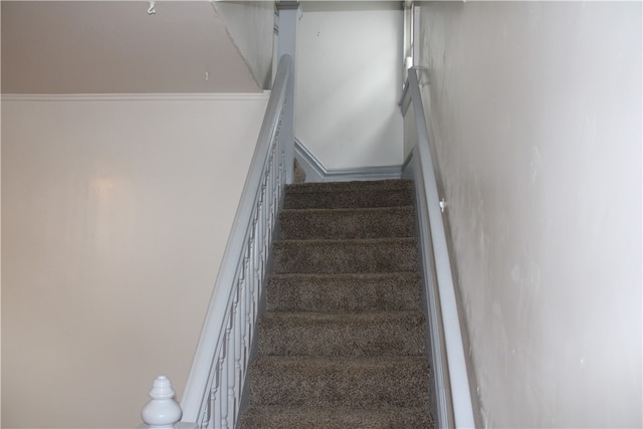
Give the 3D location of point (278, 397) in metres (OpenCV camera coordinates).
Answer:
(-0.17, 0.74, 2.49)

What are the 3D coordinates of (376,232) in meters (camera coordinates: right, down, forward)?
(0.30, 0.10, 3.40)

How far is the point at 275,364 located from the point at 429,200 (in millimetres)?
924

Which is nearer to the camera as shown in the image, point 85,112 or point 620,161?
point 620,161

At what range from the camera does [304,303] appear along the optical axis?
2.94 meters

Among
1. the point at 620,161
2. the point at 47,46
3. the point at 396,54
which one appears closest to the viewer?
the point at 620,161

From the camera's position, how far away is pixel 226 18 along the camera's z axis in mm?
2525

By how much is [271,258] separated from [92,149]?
126cm

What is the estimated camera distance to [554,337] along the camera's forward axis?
1224 mm

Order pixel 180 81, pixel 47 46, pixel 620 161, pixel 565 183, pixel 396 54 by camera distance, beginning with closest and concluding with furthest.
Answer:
pixel 620 161 → pixel 565 183 → pixel 47 46 → pixel 180 81 → pixel 396 54

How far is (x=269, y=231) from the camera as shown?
316 centimetres

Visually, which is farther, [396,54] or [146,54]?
[396,54]

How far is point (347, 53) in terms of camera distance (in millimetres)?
4910

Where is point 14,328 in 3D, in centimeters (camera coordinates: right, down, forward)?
(-171, 63, 344)

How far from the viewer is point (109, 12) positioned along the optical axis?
2.38 meters

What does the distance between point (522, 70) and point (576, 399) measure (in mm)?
780

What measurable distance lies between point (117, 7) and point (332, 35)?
111 inches

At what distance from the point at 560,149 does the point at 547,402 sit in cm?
52

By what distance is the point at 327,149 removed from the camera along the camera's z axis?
4.89 metres

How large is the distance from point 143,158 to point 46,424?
156cm

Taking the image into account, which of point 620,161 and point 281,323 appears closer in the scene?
point 620,161

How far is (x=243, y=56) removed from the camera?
115 inches

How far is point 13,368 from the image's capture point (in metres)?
3.43
